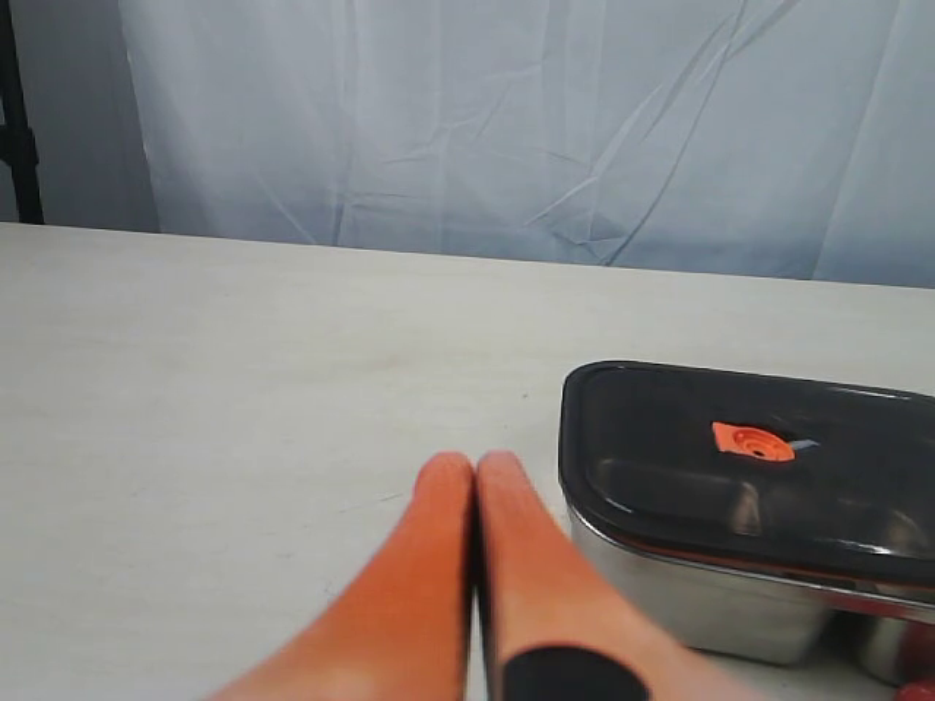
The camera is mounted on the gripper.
The distance separating the lid from the fingertips is 9.6 inches.
